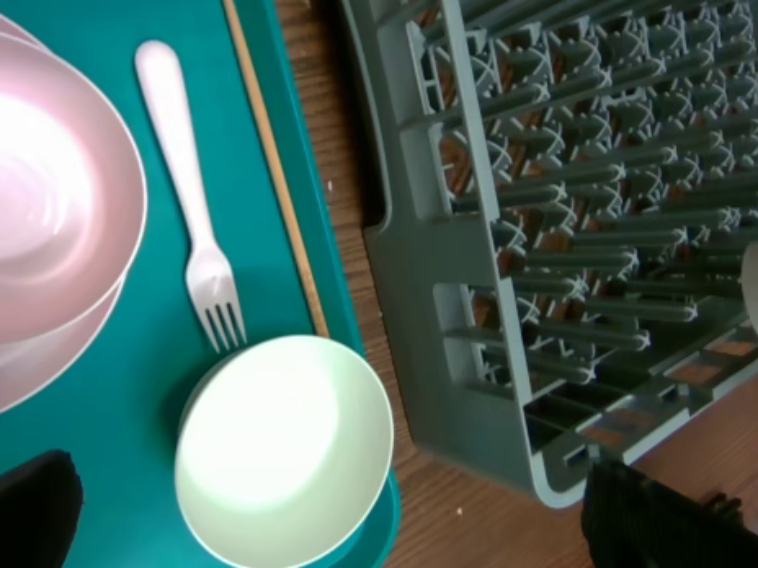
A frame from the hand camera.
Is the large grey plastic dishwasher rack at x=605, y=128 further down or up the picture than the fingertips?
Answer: up
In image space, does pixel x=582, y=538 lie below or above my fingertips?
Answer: below
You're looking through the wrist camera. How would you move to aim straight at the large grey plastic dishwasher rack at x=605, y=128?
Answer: 0.195 meters right, 0.012 meters up
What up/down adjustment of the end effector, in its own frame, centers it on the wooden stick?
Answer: 0.038 meters up
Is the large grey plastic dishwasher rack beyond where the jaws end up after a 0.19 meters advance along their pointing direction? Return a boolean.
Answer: true
